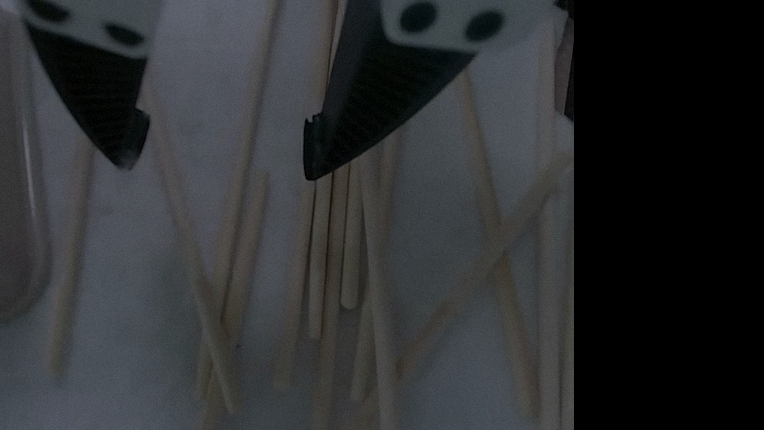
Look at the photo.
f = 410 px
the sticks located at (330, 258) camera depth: 14.7 cm
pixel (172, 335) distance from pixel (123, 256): 3.4 cm
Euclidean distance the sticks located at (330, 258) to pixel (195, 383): 6.3 cm
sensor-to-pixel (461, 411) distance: 13.4 cm
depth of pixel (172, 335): 14.3 cm
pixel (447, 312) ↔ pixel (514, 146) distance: 7.7 cm
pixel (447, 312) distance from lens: 14.5 cm
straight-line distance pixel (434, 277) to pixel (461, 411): 4.5 cm
